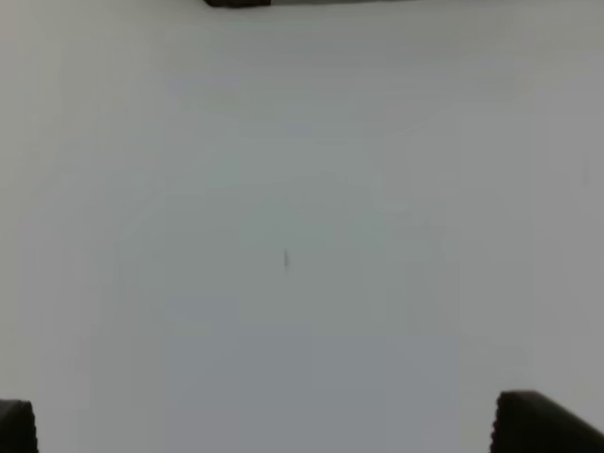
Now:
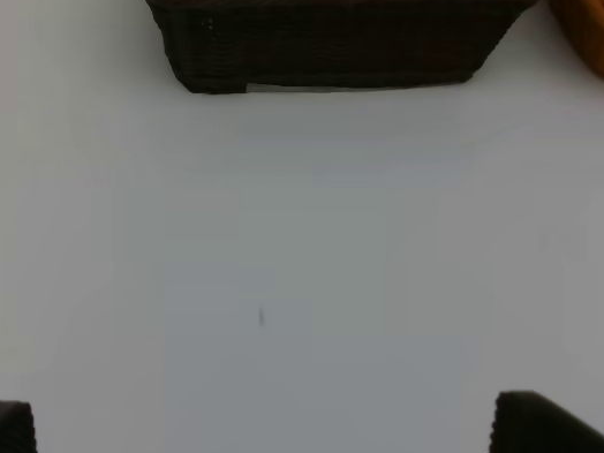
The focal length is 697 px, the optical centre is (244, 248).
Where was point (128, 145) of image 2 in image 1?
[146, 73]
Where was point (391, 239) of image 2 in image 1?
[424, 177]
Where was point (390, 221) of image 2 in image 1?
[423, 157]
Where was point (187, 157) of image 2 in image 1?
[208, 86]
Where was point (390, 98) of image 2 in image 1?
[429, 9]
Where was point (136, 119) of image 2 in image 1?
[153, 41]
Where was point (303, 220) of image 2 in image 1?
[332, 157]
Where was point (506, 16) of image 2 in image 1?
out of view
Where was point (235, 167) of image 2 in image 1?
[260, 97]
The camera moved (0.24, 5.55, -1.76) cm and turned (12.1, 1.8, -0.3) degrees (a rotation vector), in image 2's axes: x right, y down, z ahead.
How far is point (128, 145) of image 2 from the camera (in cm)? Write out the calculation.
In image 1: (146, 73)
Lens distortion: small
Corrected for the turn = (146, 73) rotated by (-12.1, -1.8, 0.3) degrees = (127, 223)
Disparity in y = 223 - 145 = 78 px
Pixels from centre = 223 - 248 = -25 px
Depth = (focal length * move down - pixels from centre * move ahead) / disparity = (697 * 5.55 - (-25) * (-1.76)) / 78 = (3868.35 - 44) / 78 = 3824.35 / 78 = 49.0 cm
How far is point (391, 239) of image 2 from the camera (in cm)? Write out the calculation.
In image 1: (424, 177)
Lens distortion: small
Corrected for the turn = (424, 177) rotated by (-12.1, -1.8, 0.3) degrees = (401, 326)
Disparity in y = 326 - 239 = 87 px
Pixels from centre = 326 - 248 = 78 px
Depth = (focal length * move down - pixels from centre * move ahead) / disparity = (697 * 5.55 - 78 * (-1.76)) / 87 = (3868.35 - (-137.28)) / 87 = 4005.63 / 87 = 46.0 cm
